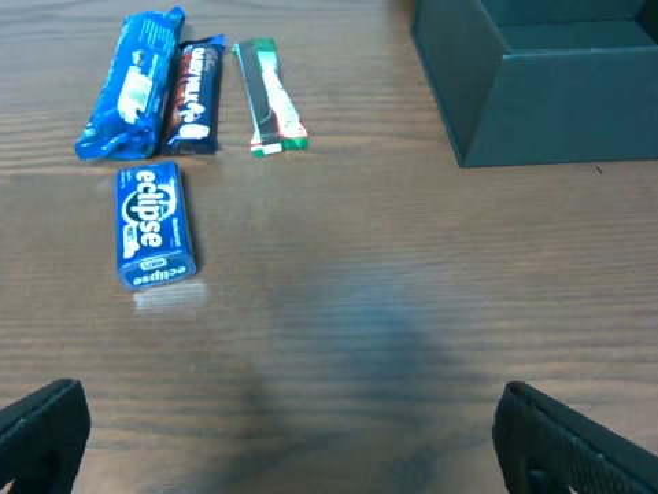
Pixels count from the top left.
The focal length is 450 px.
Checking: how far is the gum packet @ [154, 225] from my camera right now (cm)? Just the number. 24.3
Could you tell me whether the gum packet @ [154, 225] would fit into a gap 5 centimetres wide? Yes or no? Yes.
